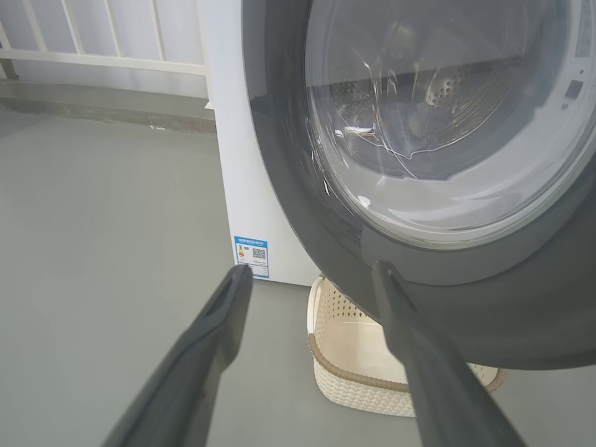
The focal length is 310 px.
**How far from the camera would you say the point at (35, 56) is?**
41.4 inches from the camera.

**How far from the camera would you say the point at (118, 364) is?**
19.4 inches from the camera.

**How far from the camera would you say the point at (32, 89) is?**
43.8 inches from the camera.

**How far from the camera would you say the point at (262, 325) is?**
22.2 inches from the camera.

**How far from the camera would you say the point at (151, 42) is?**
38.2 inches from the camera.

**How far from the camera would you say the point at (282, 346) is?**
20.9 inches from the camera.

